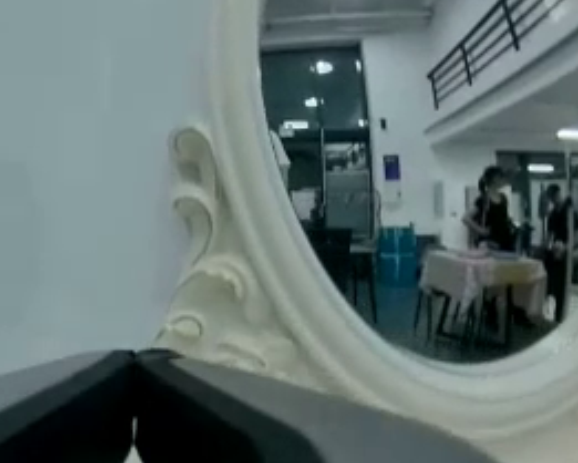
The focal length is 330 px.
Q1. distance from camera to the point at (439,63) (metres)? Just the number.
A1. 0.375

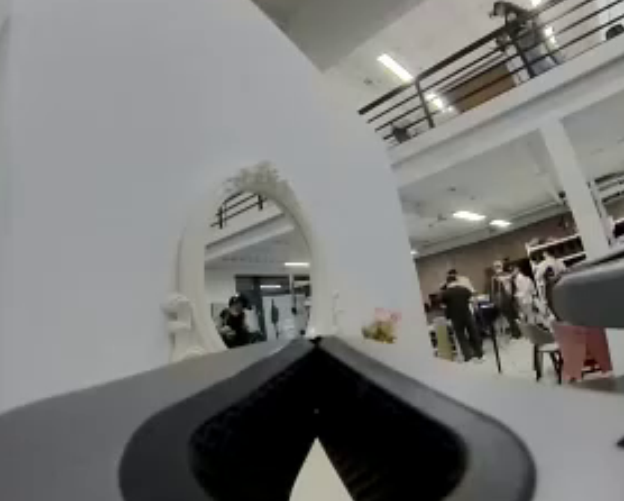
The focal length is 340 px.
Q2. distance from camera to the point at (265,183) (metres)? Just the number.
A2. 1.126

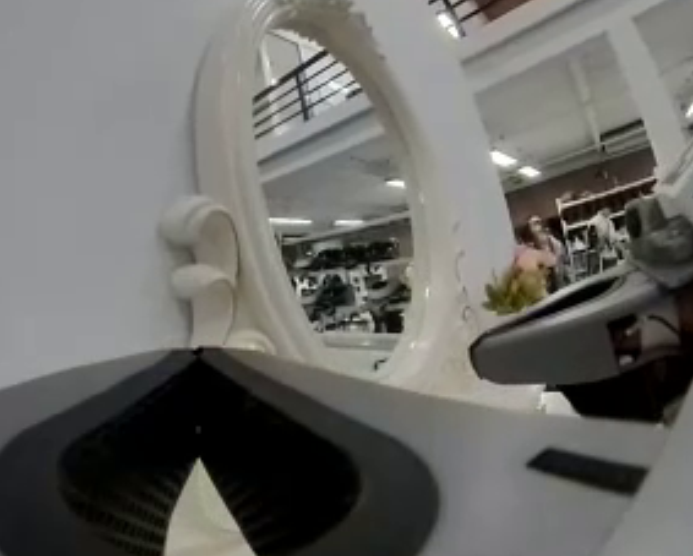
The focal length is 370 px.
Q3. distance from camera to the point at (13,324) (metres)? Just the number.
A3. 0.217

